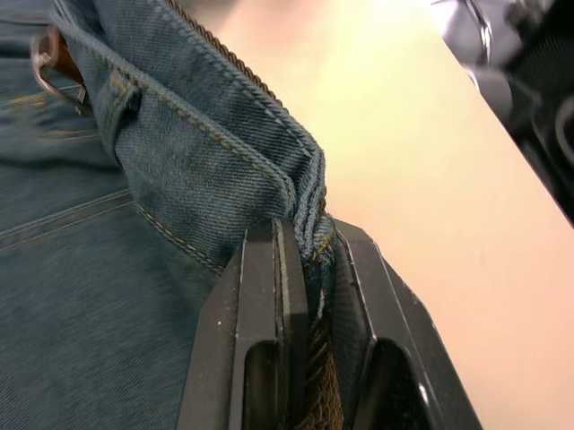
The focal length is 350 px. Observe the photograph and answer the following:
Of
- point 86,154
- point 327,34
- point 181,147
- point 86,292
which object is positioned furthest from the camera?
point 327,34

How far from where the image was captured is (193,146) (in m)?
0.10

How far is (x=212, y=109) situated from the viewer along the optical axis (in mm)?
103

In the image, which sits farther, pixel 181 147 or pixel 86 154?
pixel 86 154

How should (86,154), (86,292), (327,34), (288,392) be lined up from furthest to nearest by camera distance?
(327,34) > (86,154) > (86,292) > (288,392)

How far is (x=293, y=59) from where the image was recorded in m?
0.22

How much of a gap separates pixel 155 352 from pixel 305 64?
0.18 m

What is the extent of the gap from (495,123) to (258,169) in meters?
0.16

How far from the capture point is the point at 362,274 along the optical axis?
0.07 meters

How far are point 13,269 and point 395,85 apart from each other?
20.7 centimetres

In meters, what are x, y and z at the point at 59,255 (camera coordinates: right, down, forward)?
(-0.094, 0.017, 0.147)

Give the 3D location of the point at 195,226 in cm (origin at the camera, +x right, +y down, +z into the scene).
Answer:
(-2.7, 0.4, 10.7)

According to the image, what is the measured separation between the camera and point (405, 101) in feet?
0.64

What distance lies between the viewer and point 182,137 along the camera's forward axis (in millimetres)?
104

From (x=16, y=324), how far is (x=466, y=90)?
241 millimetres

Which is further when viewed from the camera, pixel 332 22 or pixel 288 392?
pixel 332 22

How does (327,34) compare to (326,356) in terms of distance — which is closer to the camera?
(326,356)

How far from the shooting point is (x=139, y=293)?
138 millimetres

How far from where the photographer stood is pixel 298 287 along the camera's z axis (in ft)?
0.21

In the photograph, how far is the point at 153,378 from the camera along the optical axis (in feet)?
0.40

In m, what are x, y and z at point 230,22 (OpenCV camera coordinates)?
(-0.036, -0.129, 0.237)

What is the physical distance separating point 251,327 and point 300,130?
55 millimetres

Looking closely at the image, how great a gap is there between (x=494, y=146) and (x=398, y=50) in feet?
0.28
